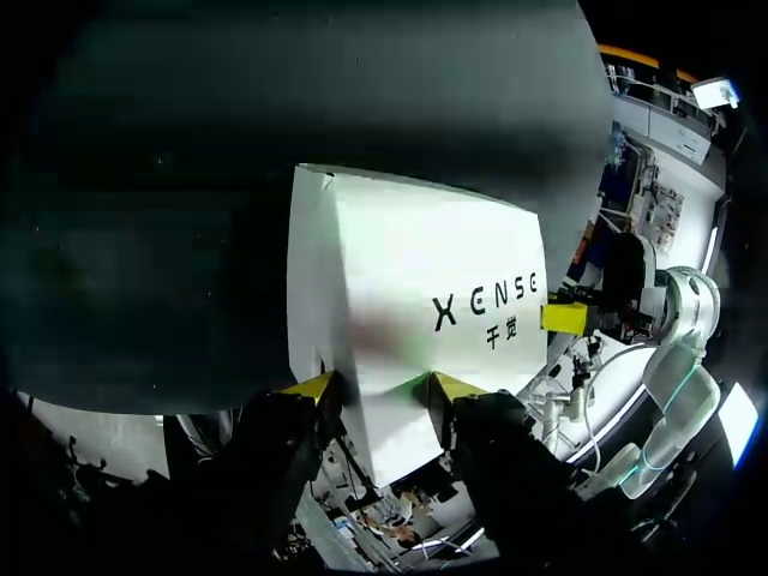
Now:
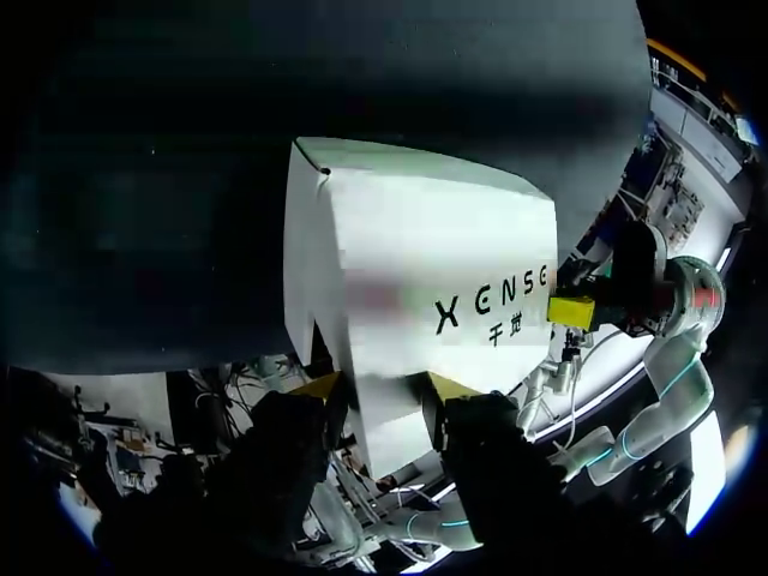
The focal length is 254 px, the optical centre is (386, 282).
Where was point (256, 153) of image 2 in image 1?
[261, 180]
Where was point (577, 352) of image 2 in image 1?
[587, 376]
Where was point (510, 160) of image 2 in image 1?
[492, 188]
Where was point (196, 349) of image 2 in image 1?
[196, 393]
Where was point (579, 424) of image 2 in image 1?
[601, 447]
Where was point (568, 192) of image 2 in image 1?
[551, 213]
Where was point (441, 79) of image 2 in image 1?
[421, 112]
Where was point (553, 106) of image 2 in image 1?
[523, 128]
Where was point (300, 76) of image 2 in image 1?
[301, 110]
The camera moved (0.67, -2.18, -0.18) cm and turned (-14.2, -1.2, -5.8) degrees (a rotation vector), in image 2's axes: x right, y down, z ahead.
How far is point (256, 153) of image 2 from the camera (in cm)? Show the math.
Same point in image 1: (261, 180)
Lens distortion: too large to triangulate
Estimated depth ≈ 9.5 cm
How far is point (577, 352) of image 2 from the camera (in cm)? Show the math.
Same point in image 1: (587, 376)
Lens distortion: too large to triangulate
Estimated depth ≈ 111.2 cm
